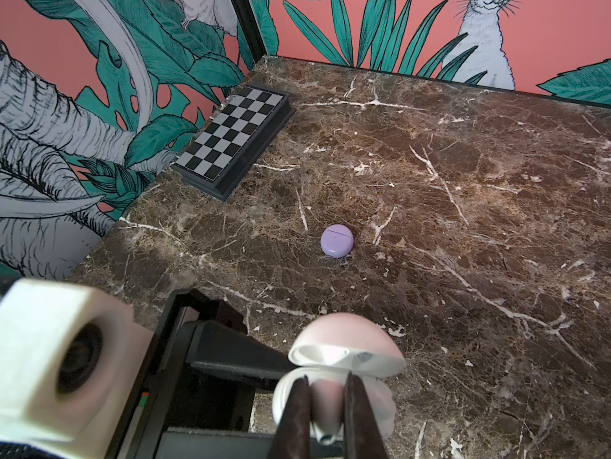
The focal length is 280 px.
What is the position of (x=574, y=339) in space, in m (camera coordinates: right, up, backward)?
(0.306, -0.116, -0.299)

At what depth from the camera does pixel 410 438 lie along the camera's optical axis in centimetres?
29.8

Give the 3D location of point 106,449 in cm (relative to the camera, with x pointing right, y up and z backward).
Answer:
(-8.4, -8.7, -12.4)

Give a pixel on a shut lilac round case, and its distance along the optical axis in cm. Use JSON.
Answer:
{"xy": [336, 241], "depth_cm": 41.2}

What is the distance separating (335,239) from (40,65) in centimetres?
51.9

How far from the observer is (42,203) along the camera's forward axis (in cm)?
51.9

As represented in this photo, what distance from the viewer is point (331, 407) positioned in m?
0.100

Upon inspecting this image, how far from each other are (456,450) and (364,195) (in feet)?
1.077

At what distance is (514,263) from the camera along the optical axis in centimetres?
35.3

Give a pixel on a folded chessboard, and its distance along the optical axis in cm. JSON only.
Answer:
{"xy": [235, 140], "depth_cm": 55.6}

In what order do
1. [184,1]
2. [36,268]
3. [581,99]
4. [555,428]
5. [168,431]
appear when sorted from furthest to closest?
1. [184,1]
2. [36,268]
3. [581,99]
4. [555,428]
5. [168,431]

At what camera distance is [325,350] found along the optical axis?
106mm

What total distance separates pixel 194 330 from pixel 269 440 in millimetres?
60

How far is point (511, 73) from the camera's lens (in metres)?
0.502

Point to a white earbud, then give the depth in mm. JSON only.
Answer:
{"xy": [327, 409], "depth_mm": 99}

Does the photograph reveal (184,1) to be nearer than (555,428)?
No

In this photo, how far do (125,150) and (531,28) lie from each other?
0.772 metres

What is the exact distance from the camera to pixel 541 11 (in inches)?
16.53

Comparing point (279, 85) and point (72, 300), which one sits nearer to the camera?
point (72, 300)

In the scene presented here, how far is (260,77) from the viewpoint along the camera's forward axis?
0.712 metres
